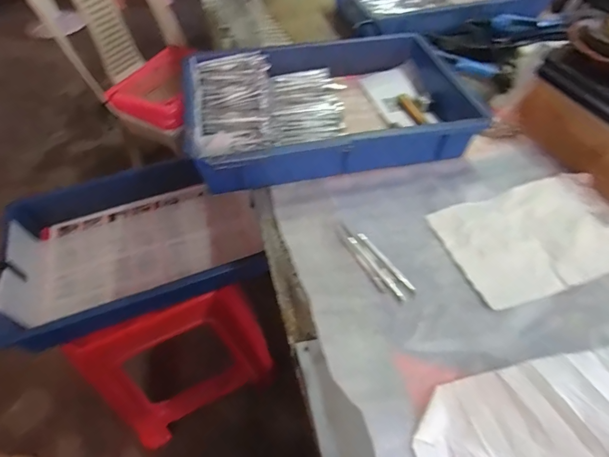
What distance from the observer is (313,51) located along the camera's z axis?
68.4cm

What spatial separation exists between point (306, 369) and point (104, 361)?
1.423 ft

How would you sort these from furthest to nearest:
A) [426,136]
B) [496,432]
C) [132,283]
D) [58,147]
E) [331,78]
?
1. [58,147]
2. [331,78]
3. [132,283]
4. [426,136]
5. [496,432]

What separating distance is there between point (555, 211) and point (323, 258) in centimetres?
31.8

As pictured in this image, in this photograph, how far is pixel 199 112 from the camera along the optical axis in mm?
555

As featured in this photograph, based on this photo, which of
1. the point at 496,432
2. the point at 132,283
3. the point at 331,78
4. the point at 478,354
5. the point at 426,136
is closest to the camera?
the point at 496,432

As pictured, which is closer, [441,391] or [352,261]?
[441,391]

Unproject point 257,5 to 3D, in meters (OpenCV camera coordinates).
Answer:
(-0.133, -0.628, 1.038)

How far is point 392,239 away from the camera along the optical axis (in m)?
0.483

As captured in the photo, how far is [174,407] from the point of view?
0.818 m

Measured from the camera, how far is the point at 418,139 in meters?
0.522

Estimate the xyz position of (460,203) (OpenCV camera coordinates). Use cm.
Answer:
(22.0, -3.6, 52.0)

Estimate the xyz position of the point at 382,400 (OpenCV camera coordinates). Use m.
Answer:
(0.071, 0.157, 0.337)

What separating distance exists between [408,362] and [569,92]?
45.7 cm

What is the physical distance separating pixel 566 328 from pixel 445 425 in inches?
7.45

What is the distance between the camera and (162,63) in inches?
49.68

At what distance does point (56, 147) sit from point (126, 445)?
4.679 feet

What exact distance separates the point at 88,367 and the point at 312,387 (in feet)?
1.502

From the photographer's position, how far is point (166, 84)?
130.2 centimetres

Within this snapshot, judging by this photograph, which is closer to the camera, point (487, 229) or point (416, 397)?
point (416, 397)

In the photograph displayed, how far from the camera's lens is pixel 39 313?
58.9cm

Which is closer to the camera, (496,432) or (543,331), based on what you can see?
(496,432)

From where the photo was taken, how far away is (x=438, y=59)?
2.256ft
